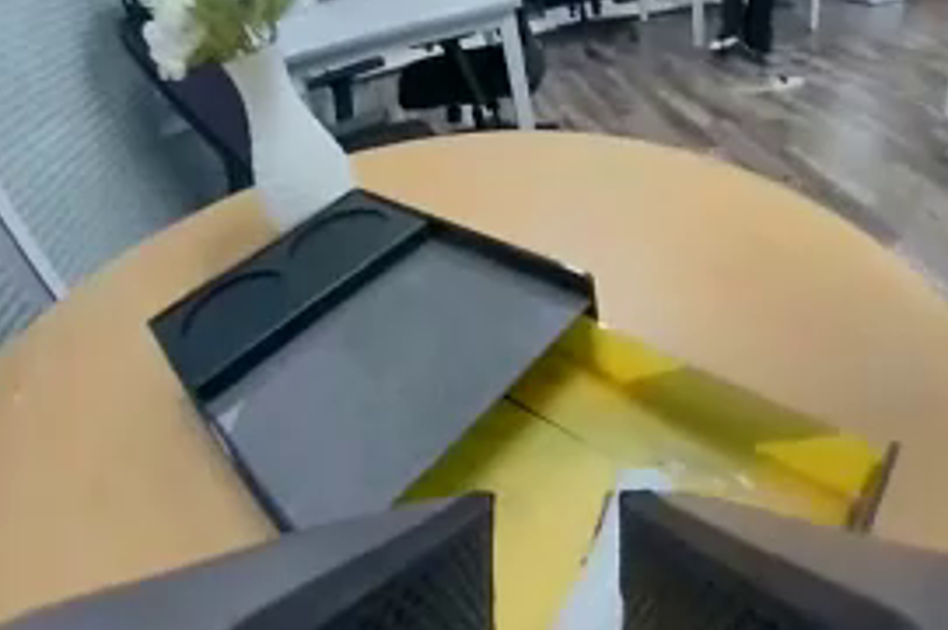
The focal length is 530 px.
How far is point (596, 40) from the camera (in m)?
3.590
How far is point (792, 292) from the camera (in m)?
0.370
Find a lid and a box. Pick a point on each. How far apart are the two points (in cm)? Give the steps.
Lid: at (379, 351), depth ≈ 30.2 cm
Box: at (725, 421), depth ≈ 27.3 cm
Gap across the image ≈ 20.0 cm
Depth gap = 30.2 − 27.3 = 2.9 cm
Straight-line distance = √(gap across the image² + depth gap²) = √(20.0² + 2.9²) = 20.2 cm
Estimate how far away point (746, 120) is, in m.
2.240
